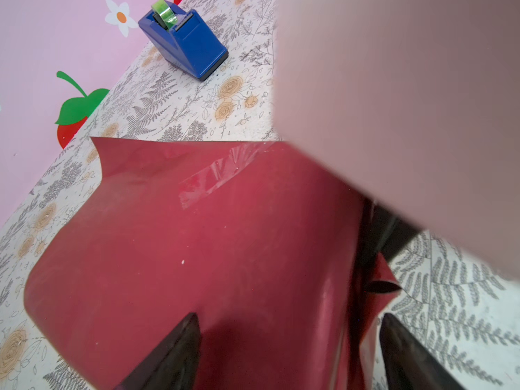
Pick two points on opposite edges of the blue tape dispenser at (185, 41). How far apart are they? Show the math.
Real size ≈ 12.7 cm
Edges: (155, 3), (211, 73)
Size in pixels = sqrt((211 - 155)^2 + (73 - 3)^2) = 90 px
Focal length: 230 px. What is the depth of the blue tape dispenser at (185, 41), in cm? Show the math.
Distance from the camera = focal length * real size / size in pixels = 230 * 12.7 / 90 = 32.5 cm
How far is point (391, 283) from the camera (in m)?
0.09
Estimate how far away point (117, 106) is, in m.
0.44
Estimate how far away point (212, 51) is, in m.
0.34
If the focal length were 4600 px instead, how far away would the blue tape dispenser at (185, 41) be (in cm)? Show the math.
Distance from the camera = focal length * real size / size in pixels = 4600 * 12.7 / 90 = 649.1 cm
